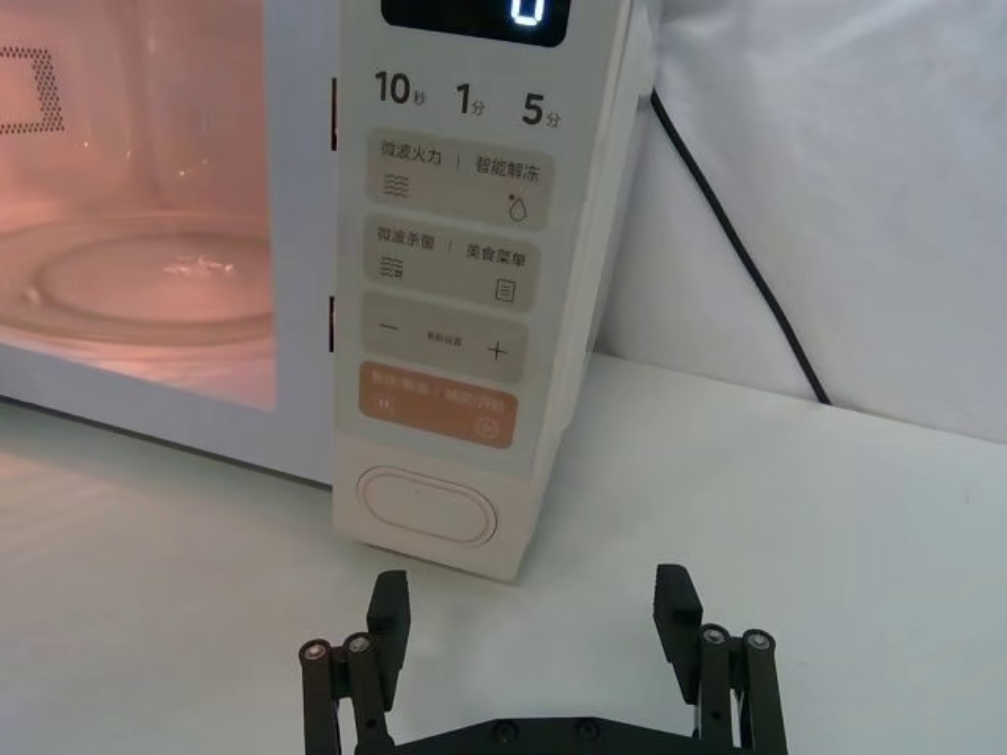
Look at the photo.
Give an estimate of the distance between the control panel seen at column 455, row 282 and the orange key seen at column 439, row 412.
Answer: 5.0 centimeters
